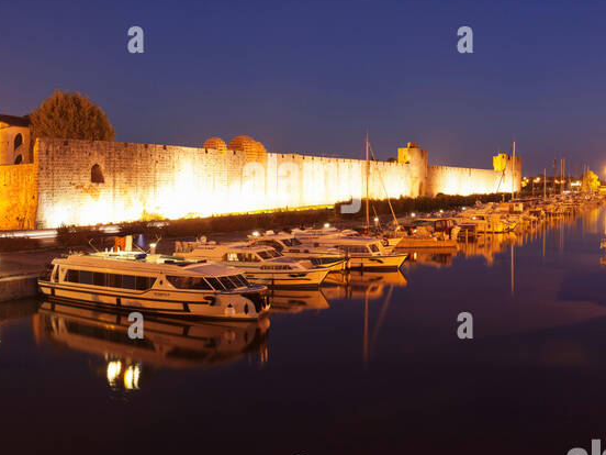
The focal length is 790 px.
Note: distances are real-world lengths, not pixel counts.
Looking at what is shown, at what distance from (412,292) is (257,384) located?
1150 cm

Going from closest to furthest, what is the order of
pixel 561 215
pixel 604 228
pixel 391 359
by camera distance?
pixel 391 359
pixel 604 228
pixel 561 215

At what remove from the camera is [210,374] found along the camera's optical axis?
13.8m

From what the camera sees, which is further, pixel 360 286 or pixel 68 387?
pixel 360 286

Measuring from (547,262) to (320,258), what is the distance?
12.5 meters

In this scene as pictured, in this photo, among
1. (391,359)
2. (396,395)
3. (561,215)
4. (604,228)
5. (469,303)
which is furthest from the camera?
(561,215)

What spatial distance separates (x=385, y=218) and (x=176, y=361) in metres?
40.4

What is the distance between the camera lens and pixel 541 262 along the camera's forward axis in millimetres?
33282

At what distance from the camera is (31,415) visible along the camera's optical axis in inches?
448

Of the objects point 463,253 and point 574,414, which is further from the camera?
point 463,253

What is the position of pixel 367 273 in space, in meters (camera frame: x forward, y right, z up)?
(28.07, 2.30, -1.63)

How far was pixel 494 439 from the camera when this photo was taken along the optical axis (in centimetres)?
1044

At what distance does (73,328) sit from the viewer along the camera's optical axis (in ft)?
58.5

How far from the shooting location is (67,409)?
1171cm

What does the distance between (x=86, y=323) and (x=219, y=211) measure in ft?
83.7

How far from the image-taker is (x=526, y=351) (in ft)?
52.2

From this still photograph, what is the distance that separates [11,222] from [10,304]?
12135 millimetres

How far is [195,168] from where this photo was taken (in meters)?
40.9

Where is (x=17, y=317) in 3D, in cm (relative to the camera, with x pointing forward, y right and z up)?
(1877, -684, -214)

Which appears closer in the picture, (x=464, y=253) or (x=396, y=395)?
(x=396, y=395)

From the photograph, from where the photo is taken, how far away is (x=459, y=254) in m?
36.5

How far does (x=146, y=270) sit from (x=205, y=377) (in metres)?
5.90

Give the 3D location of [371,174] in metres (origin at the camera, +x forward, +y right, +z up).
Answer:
(62.65, 5.47, 4.24)
